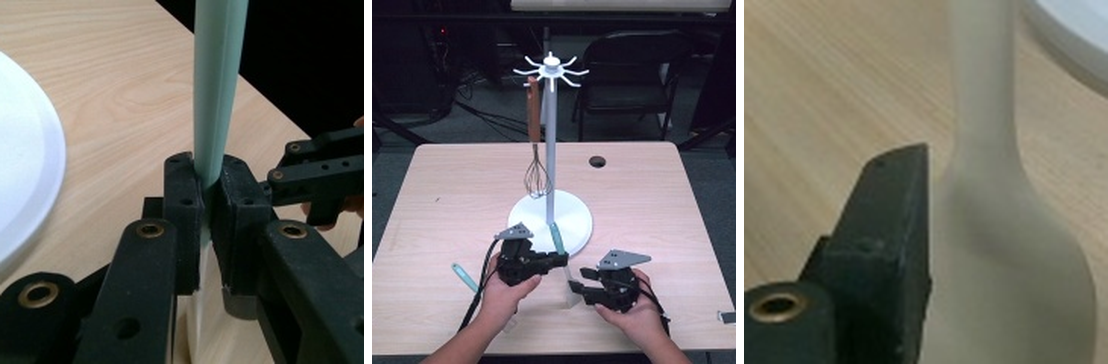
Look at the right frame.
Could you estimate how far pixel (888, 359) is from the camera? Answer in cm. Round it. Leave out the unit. 7
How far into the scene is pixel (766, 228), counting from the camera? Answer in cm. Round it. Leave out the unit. 20
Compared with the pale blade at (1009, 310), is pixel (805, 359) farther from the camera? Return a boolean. False
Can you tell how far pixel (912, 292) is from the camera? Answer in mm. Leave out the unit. 78
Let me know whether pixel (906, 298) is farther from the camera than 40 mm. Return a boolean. True
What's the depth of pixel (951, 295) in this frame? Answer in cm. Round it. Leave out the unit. 14
